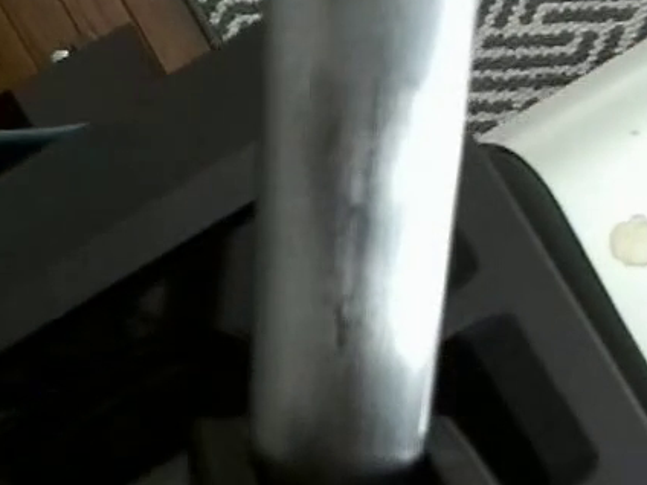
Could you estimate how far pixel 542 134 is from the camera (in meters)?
0.310

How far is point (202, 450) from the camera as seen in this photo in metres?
0.157

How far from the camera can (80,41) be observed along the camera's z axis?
126.6 centimetres

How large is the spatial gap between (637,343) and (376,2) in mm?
192

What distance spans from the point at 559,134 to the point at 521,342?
6.9 cm

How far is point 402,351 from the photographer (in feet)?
0.483

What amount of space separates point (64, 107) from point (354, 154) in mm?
1032

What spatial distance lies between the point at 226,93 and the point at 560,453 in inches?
4.40

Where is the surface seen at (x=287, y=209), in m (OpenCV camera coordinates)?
(-0.005, -0.004, 0.143)

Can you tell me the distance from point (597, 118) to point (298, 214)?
0.606 ft

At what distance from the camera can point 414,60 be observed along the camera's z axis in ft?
0.444

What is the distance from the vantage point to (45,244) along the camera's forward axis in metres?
0.244

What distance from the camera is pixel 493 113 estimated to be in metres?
1.328

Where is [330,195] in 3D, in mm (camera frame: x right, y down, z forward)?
(0, -6, 140)

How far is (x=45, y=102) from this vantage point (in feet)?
3.663

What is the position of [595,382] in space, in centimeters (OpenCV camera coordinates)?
(6.0, 3.2, 26.6)

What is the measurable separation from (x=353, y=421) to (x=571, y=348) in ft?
0.421

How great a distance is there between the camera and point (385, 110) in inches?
5.38
